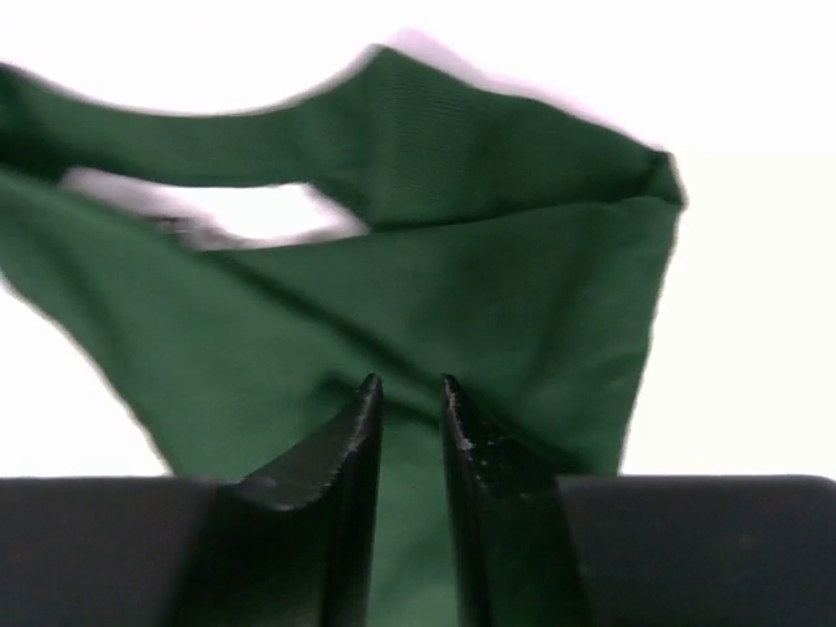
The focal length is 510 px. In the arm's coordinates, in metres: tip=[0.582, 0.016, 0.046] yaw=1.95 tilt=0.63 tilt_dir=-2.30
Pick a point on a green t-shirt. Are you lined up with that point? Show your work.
Green t-shirt: at (497, 301)
Where the gripper would land if it went straight down: (437, 349)
Gap right in the picture ≈ 0.020 m
Gap up in the picture ≈ 0.018 m
Picture right, in the arm's axes = (cos(yaw), sin(yaw)) = (cos(1.95), sin(1.95)) = (-0.370, 0.929)
Picture up, in the arm's axes = (-sin(yaw), cos(yaw)) = (-0.929, -0.370)
Move = gap right × picture right + gap up × picture up = 0.020 × (-0.370, 0.929) + 0.018 × (-0.929, -0.370) = (-0.024, 0.012) m
New position = tip + move = (0.582, 0.016) + (-0.024, 0.012) = (0.558, 0.028) m
Length of the move = √((-0.024)² + 0.012²) = 0.027 m
Lined up (within 0.02 m)? 0.027 ≥ 0.02, so no
